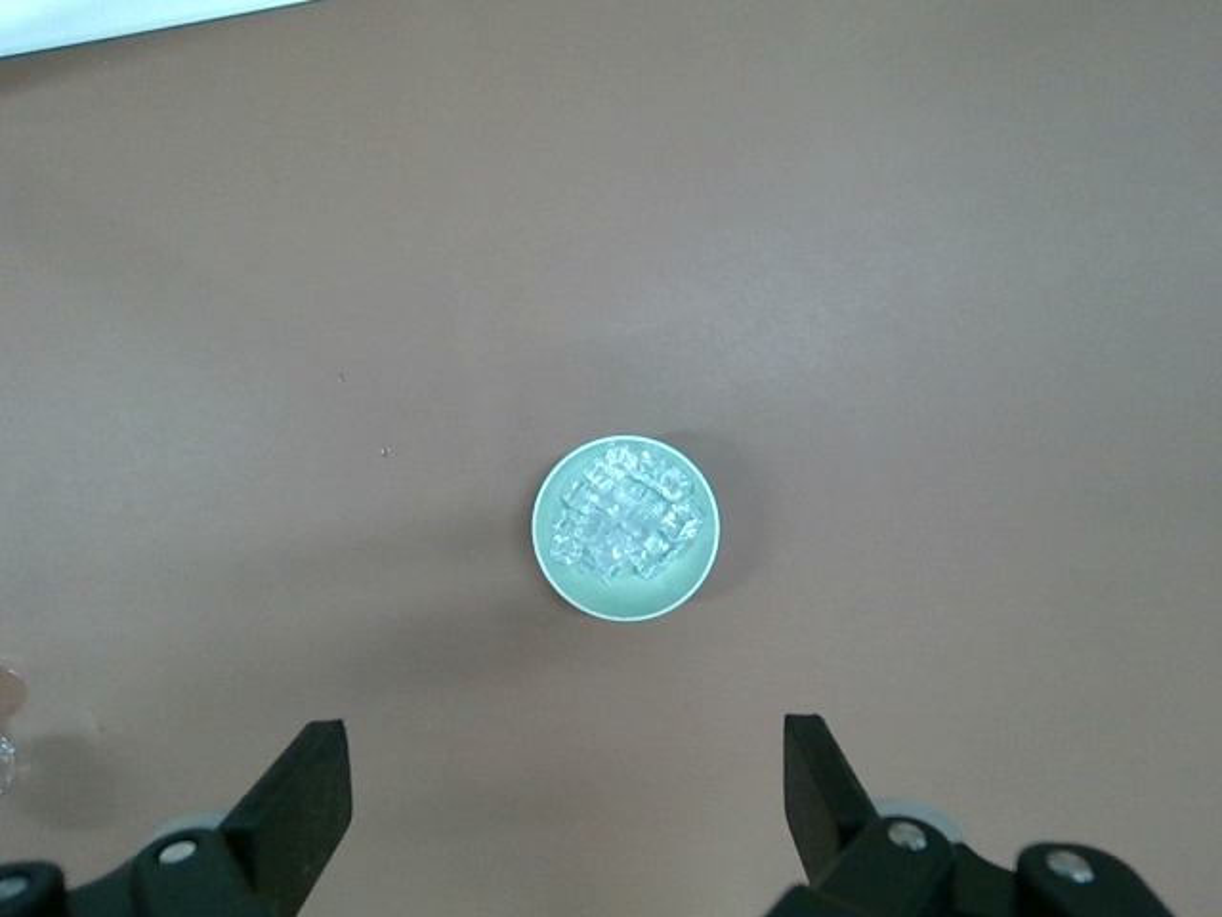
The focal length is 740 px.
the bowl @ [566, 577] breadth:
0.135 m
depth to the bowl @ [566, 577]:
0.549 m
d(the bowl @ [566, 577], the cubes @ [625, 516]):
0.063 m
